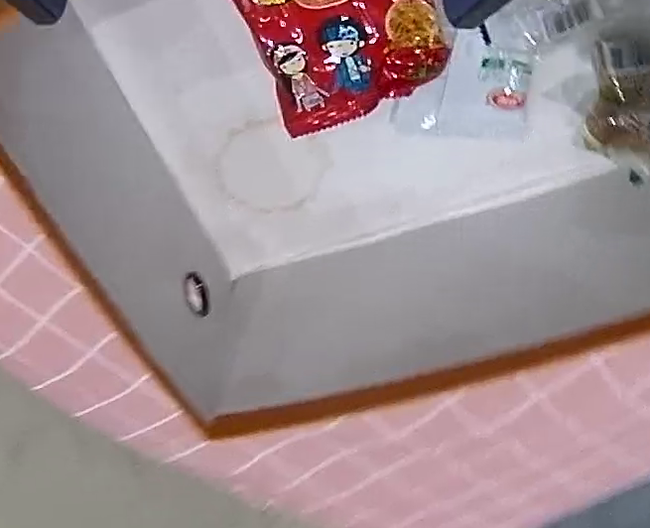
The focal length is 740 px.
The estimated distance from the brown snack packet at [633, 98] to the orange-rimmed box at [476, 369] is 13.8 cm.
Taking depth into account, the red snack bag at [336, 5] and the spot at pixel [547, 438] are 35.9 cm apart.
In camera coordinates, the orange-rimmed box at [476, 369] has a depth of 30.5 cm.
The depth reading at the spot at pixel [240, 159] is 36.4 cm.
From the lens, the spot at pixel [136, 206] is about 32.3 cm away.
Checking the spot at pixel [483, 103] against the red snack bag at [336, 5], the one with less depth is the red snack bag at [336, 5].
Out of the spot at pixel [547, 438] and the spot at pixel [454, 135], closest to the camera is the spot at pixel [454, 135].
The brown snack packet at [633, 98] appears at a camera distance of 30.6 cm.
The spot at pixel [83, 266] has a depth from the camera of 27.1 cm.
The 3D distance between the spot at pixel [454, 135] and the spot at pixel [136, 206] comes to 15.3 cm.
